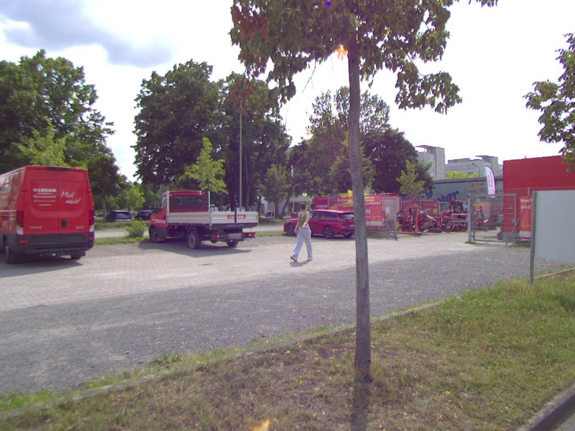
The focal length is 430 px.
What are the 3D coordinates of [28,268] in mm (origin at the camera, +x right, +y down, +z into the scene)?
(-6755, 1323, 11237)

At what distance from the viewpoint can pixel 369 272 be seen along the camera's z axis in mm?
9763

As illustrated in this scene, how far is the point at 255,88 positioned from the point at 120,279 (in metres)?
7.60

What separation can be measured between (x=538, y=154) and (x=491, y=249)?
23.4 ft

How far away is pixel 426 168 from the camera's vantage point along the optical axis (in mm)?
52158

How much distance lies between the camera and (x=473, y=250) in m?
15.1

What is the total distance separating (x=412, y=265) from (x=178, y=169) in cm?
5120

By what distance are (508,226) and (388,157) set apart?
3021 cm

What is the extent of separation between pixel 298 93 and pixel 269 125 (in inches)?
2204

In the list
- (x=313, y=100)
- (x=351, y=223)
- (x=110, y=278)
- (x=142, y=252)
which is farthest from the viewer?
(x=351, y=223)

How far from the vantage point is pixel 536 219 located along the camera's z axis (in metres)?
6.59

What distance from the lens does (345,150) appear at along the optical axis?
29.1m

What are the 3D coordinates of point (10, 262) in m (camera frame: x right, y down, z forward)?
(-7.70, 1.24, 11.95)

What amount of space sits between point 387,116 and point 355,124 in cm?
6297

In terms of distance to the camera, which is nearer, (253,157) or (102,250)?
(102,250)

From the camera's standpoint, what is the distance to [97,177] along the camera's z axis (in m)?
34.3

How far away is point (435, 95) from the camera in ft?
10.9

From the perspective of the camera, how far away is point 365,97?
3224 mm

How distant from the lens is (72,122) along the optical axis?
191ft

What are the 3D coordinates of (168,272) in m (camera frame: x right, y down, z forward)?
(-2.87, 1.33, 10.34)

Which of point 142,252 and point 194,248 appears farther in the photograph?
point 194,248

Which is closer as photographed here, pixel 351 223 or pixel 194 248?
pixel 194 248

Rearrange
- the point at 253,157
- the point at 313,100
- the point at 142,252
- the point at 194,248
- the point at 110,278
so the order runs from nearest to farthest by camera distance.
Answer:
the point at 313,100 < the point at 110,278 < the point at 142,252 < the point at 194,248 < the point at 253,157
